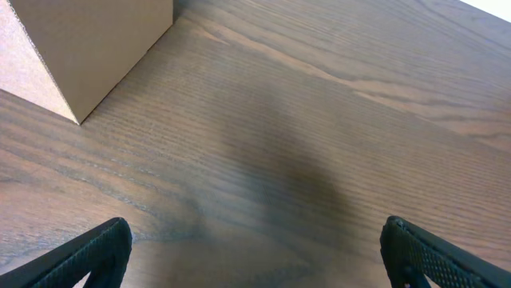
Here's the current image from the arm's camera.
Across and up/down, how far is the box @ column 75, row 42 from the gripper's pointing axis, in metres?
0.11 m to the left; 0.06 m up
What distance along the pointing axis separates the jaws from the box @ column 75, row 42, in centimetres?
about 9 cm
